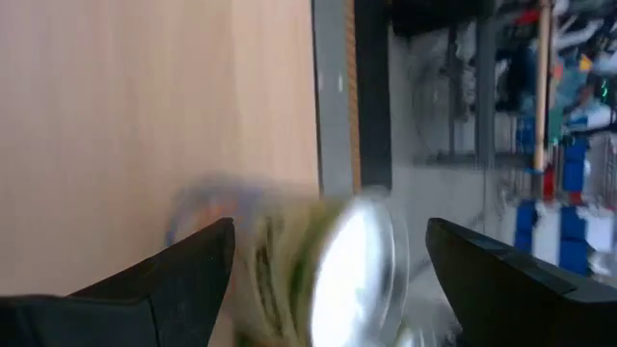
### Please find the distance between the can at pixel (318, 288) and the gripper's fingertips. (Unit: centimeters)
roughly 2.1 centimeters

